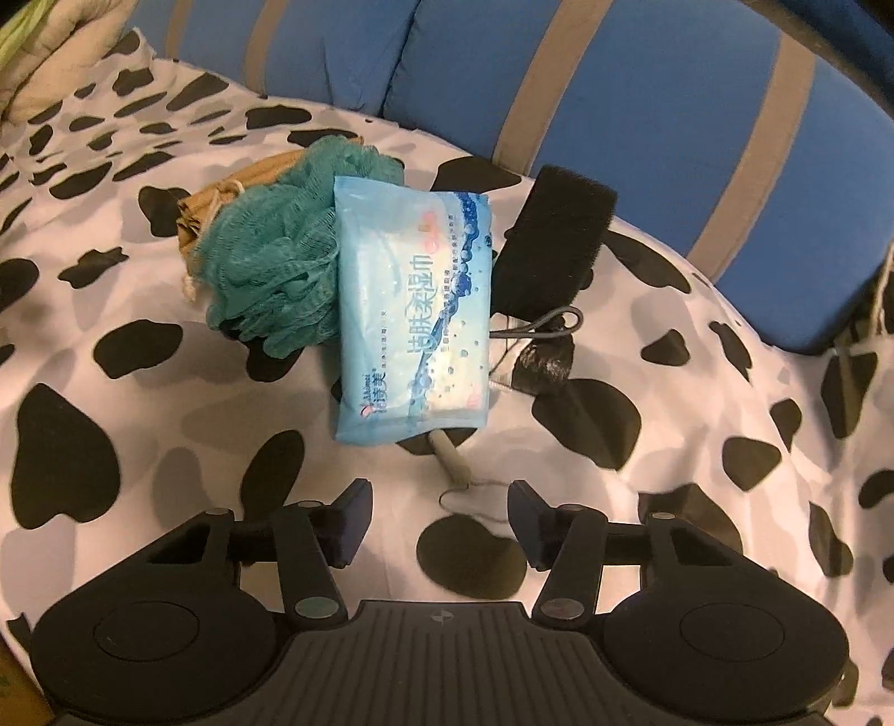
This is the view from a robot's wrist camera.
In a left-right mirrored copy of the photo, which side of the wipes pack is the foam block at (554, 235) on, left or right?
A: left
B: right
A: left
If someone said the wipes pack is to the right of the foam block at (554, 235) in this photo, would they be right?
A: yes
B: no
B: no
